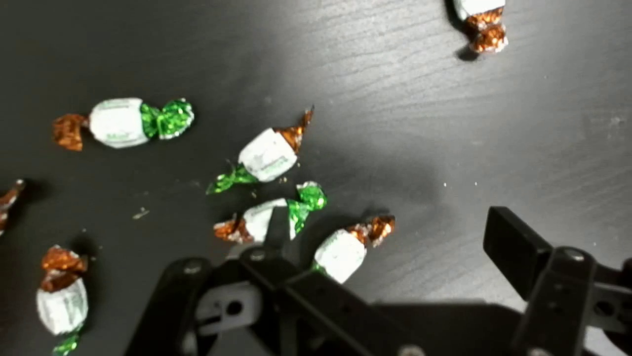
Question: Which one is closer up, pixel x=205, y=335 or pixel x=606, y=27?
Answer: Pixel x=205, y=335

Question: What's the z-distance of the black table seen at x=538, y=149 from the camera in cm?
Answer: 18.9 cm

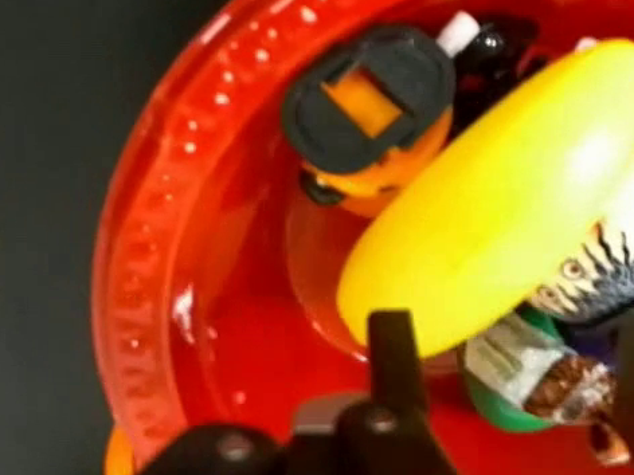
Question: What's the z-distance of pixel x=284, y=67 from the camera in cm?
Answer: 17.3 cm

